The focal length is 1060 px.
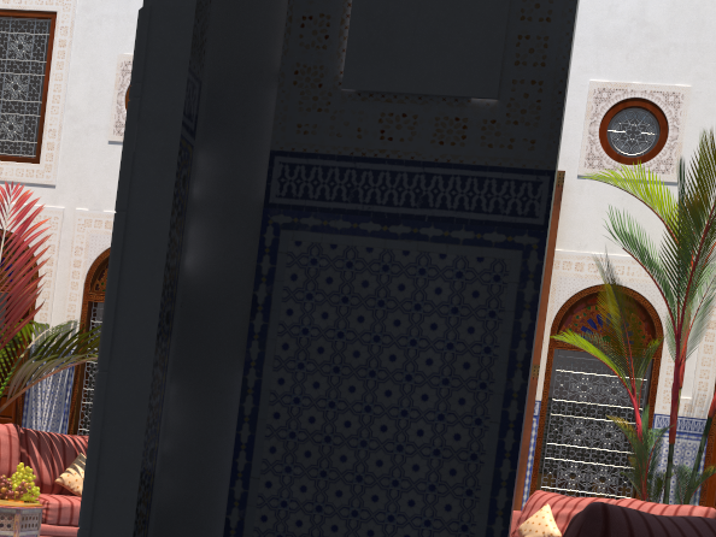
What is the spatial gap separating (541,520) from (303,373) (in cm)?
359

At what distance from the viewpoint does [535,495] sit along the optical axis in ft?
17.6

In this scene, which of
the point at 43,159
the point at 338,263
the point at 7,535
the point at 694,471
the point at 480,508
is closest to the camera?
the point at 480,508

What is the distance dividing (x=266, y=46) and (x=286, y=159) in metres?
0.20

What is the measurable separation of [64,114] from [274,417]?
18.8ft

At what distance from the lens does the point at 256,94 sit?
1877 mm

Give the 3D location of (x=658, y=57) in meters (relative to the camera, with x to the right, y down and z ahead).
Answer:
(1.73, -1.19, 6.51)

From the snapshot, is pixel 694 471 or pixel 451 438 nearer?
pixel 451 438

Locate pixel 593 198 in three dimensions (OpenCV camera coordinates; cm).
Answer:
(138, -39, 641)

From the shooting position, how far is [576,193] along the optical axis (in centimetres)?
643

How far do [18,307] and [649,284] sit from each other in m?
3.58

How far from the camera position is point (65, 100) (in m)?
7.10

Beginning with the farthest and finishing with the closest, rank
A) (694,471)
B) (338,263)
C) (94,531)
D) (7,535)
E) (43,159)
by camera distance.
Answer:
(43,159) > (694,471) > (7,535) > (338,263) > (94,531)

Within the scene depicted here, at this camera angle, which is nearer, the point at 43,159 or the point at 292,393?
the point at 292,393

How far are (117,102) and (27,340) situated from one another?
1639mm

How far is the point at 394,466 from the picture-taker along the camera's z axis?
66.9 inches

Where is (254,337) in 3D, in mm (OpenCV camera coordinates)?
(-172, 115, 1781)

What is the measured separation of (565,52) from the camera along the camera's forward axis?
1788 millimetres

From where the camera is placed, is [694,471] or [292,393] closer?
[292,393]

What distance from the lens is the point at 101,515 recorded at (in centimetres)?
147

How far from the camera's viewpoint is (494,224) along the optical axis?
69.0 inches

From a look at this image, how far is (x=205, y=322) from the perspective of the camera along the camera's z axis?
5.95 ft

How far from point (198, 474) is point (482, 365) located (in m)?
0.51
